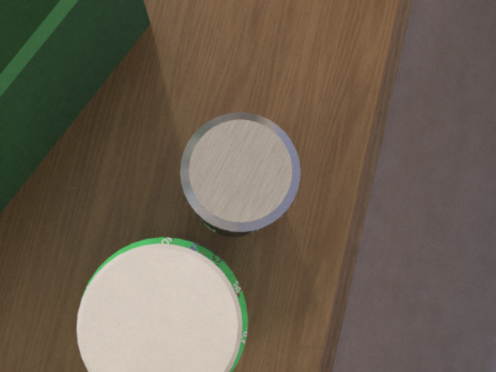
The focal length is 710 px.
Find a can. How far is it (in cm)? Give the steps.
Position in the image: (239, 173)
Edge pixels: (213, 118), (266, 225)
Apparent size = √((266 − 213)² + (225 − 118)²) = 119 px
Physical size ≈ 5.2 cm
Depth = focal length × physical size ÷ apparent size = 710 × 5.2 ÷ 119 = 31.0 cm
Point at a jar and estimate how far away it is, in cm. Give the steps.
Position in the image: (162, 311)
Edge pixels: (80, 304), (245, 304)
Apparent size = 245 − 80 = 165 px
Physical size ≈ 7.2 cm
Depth = focal length × physical size ÷ apparent size = 710 × 7.2 ÷ 165 = 31.0 cm
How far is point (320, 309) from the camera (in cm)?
43.6
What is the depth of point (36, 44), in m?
0.32
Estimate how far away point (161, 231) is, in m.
0.44
